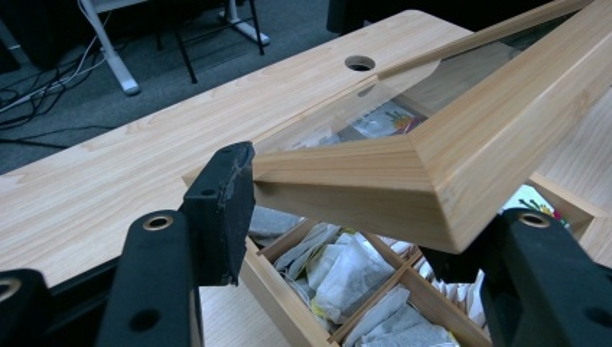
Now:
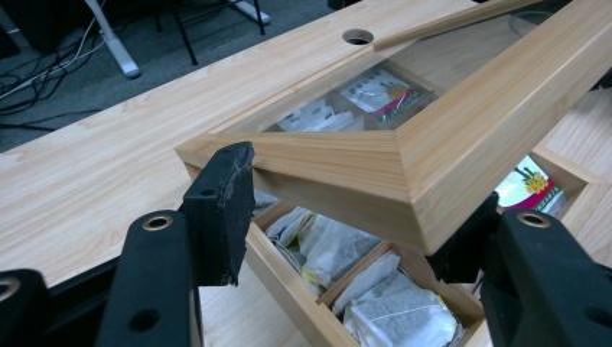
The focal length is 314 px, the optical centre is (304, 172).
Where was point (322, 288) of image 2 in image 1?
[331, 323]
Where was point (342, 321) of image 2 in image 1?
out of view
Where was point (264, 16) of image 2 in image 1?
[264, 37]
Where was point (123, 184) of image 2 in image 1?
[125, 208]
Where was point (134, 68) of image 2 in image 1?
[134, 86]
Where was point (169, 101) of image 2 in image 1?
[173, 125]
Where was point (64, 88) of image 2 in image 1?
[62, 104]
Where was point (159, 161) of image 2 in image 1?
[162, 185]
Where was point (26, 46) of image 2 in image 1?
[27, 62]
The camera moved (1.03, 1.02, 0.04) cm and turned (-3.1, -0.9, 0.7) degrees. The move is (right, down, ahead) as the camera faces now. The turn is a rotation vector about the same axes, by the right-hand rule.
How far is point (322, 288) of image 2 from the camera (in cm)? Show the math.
Match in image 1: (331, 323)
Lens distortion: small
Corrected for the turn = (331, 323) rotated by (3.1, 0.9, -0.7) degrees = (337, 302)
Shift in x = 337 − 322 = 15 px
Pixels from centre = 337 − 304 = 33 px
Depth = (focal length × move right − pixels from centre × move ahead) / shift = (314 × 1.03 − 33 × 0.04) / 15 = (323.42 − 1.32) / 15 = 322.1 / 15 = 21.5 cm
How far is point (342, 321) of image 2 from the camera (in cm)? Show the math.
Match in image 1: out of view, so can't triangulate
Depth by eye ≈ 20.1 cm
